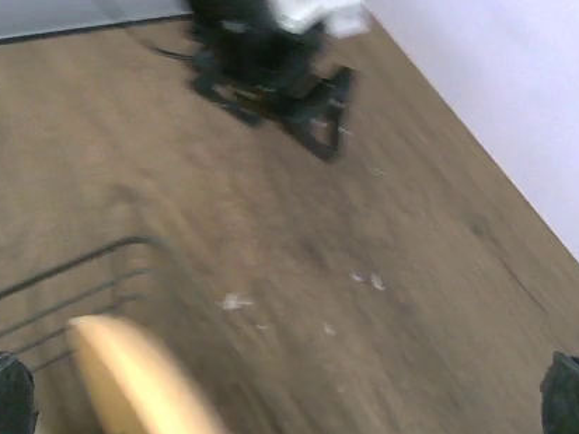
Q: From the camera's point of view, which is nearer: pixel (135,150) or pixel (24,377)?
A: pixel (24,377)
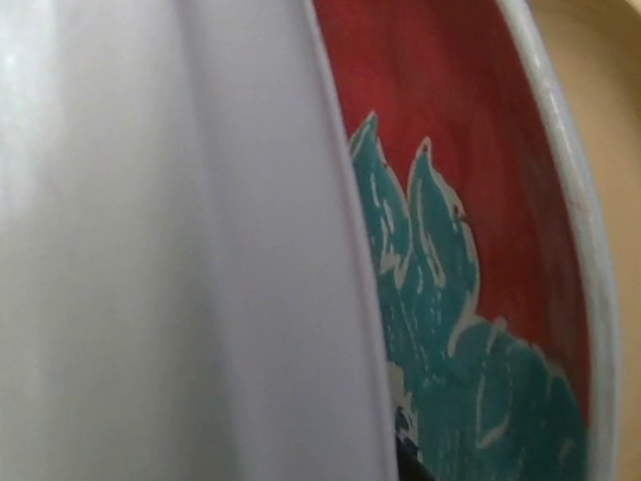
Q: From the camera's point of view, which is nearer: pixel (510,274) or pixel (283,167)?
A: pixel (283,167)
